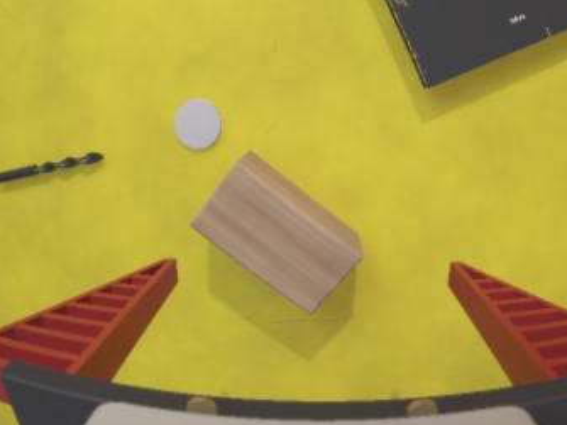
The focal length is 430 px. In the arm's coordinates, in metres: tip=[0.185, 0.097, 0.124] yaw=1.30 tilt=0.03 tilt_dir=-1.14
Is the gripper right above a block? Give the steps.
Block: at (278, 232)
Spot straight below the gripper: (315, 234)
Gap right in the image ≈ -0.016 m
Gap up in the image ≈ 0.000 m
Image right, in the arm's axes = (cos(yaw), sin(yaw)) = (cos(1.30), sin(1.30)) = (0.267, 0.964)
Image up, in the arm's axes = (-sin(yaw), cos(yaw)) = (-0.964, 0.267)
Move = gap right * image right + gap up * image up = -0.016 * (0.267, 0.964) + 0.000 * (-0.964, 0.267) = (-0.004, -0.015) m
Goal = tip + move = (0.185, 0.097) + (-0.004, -0.015) = (0.181, 0.082) m
Distance to move = sqrt((-0.004)^2 + (-0.015)^2) = 0.016 m
Lined up (within 0.02 m)? 0.016 < 0.02, so yes
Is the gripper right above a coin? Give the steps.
Coin: at (197, 124)
Spot straight below the gripper: (315, 234)
Gap right in the image ≈ -0.060 m
Gap up in the image ≈ 0.043 m
Image right, in the arm's axes = (cos(yaw), sin(yaw)) = (cos(1.30), sin(1.30)) = (0.267, 0.964)
Image up, in the arm's axes = (-sin(yaw), cos(yaw)) = (-0.964, 0.267)
Move = gap right * image right + gap up * image up = -0.060 * (0.267, 0.964) + 0.043 * (-0.964, 0.267) = (-0.057, -0.046) m
Goal = tip + move = (0.185, 0.097) + (-0.057, -0.046) = (0.128, 0.051) m
Distance to move = sqrt((-0.057)^2 + (-0.046)^2) = 0.073 m
Lined up (within 0.02 m)? 0.073 >= 0.02, so no
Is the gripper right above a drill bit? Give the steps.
Drill bit: at (44, 168)
Spot straight below the gripper: (315, 234)
Gap right in the image ≈ -0.153 m
Gap up in the image ≈ 0.020 m
Image right, in the arm's axes = (cos(yaw), sin(yaw)) = (cos(1.30), sin(1.30)) = (0.267, 0.964)
Image up, in the arm's axes = (-sin(yaw), cos(yaw)) = (-0.964, 0.267)
Move = gap right * image right + gap up * image up = -0.153 * (0.267, 0.964) + 0.020 * (-0.964, 0.267) = (-0.060, -0.142) m
Goal = tip + move = (0.185, 0.097) + (-0.060, -0.142) = (0.125, -0.045) m
Distance to move = sqrt((-0.060)^2 + (-0.142)^2) = 0.154 m
Lined up (within 0.02 m)? 0.154 >= 0.02, so no
